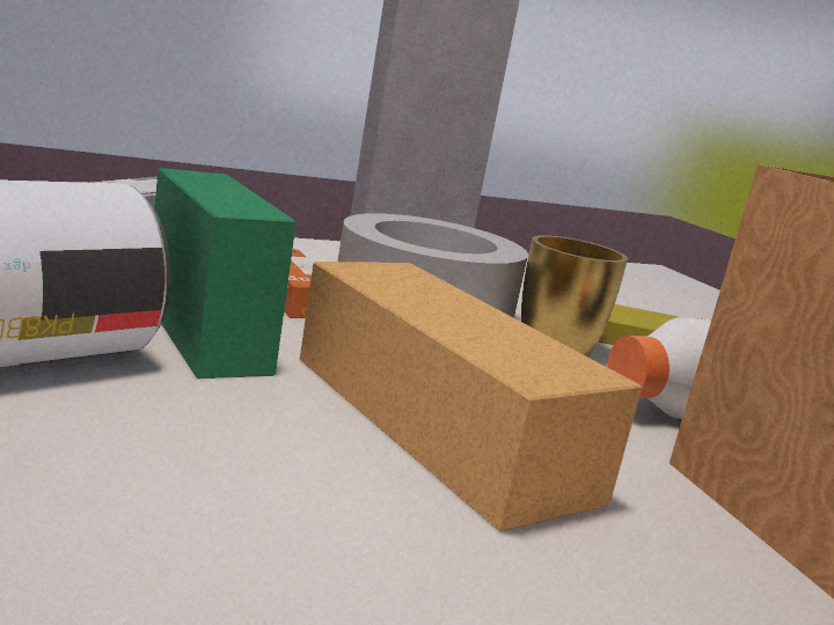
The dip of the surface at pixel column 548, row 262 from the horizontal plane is 90°.
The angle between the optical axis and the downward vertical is 73°.
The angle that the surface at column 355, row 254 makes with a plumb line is 0°.
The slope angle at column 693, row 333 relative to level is 36°.
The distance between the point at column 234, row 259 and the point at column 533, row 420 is 14.9 centimetres.
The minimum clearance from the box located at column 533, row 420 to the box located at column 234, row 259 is 1.8 centimetres.
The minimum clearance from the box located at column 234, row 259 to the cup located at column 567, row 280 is 15.3 centimetres.
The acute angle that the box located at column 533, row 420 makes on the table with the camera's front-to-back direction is 37°.
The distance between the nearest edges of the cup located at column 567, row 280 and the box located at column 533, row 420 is 8.0 centimetres.
